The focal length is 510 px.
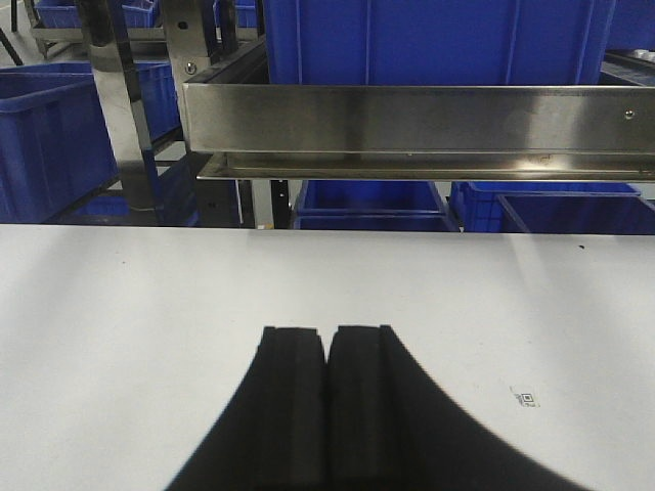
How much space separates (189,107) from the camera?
1.680 feet

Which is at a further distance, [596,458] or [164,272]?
[164,272]

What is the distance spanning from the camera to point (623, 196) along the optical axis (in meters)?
1.223

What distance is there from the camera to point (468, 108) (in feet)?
1.646

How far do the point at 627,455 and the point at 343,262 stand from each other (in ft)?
0.970

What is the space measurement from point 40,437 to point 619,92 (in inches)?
23.22

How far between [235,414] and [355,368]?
2.5 cm

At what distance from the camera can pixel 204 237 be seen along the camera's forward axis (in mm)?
579

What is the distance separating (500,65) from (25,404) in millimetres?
510

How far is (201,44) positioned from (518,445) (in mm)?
524

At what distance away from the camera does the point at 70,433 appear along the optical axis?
1.242 ft

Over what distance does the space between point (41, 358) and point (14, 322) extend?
60mm

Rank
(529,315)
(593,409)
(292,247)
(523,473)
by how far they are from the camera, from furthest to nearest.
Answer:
(292,247) > (529,315) > (593,409) > (523,473)

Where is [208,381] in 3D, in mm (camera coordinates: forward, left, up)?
(418, 99, -125)

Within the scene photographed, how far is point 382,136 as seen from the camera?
514 millimetres

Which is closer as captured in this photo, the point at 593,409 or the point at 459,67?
the point at 593,409

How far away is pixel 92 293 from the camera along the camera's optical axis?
50.4 cm

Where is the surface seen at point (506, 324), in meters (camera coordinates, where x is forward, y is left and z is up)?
(0.471, -0.166, -0.089)

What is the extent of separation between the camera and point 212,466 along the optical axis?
0.230 feet

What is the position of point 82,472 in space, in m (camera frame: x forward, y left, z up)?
(0.355, 0.171, -0.170)

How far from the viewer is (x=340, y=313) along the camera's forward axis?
481mm

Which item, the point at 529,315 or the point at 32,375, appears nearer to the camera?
the point at 32,375

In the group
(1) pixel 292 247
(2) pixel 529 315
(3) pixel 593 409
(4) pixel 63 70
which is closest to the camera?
(3) pixel 593 409
